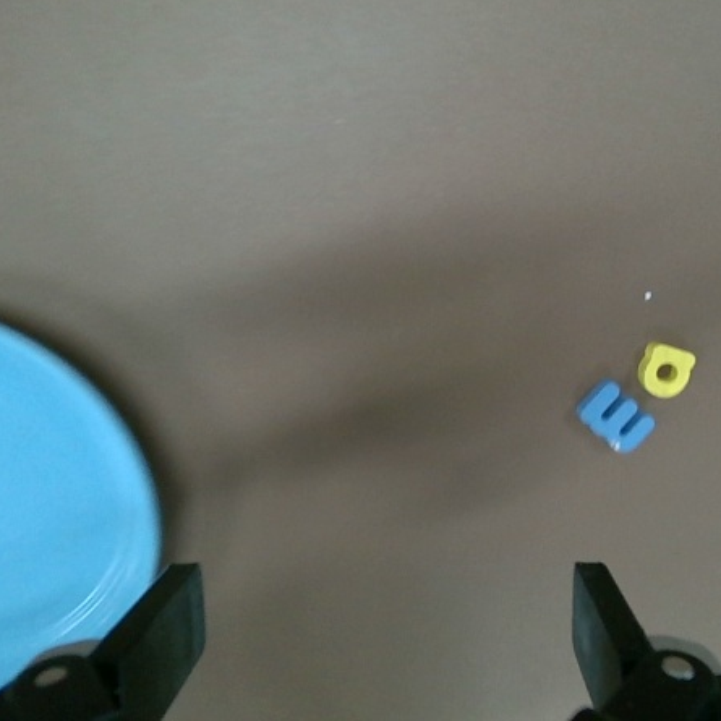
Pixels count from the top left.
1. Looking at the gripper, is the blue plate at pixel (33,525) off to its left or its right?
The answer is left.
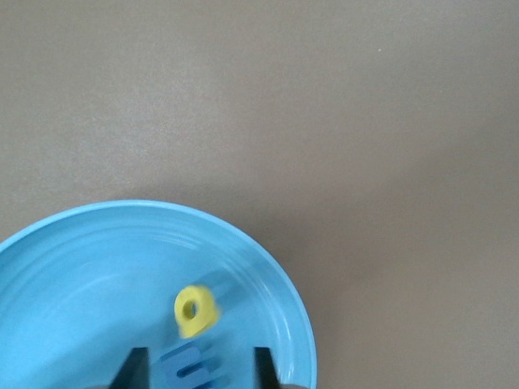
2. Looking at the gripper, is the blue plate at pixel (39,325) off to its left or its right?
The answer is left.
